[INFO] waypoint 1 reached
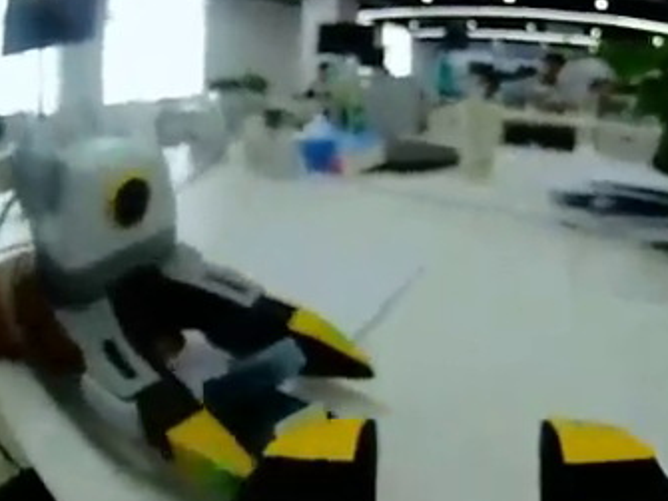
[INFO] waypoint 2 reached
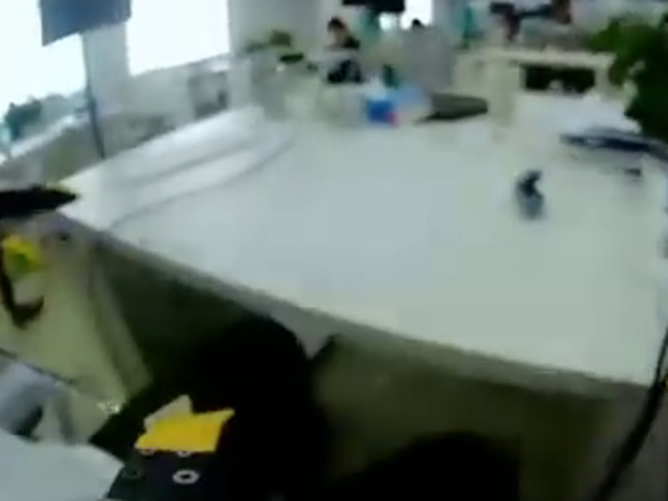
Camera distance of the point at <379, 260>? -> 0.425 m.
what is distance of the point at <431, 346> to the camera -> 0.311 m.
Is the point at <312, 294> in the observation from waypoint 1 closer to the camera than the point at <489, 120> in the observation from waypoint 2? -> Yes.
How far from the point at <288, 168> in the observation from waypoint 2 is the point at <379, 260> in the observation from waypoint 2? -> 0.361 m.
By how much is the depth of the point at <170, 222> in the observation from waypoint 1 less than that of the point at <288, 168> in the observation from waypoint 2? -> 0.519 m.
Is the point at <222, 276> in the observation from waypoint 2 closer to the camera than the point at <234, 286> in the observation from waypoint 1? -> No.
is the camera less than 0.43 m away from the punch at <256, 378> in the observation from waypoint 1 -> Yes.
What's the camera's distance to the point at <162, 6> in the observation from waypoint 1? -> 4.218 m.
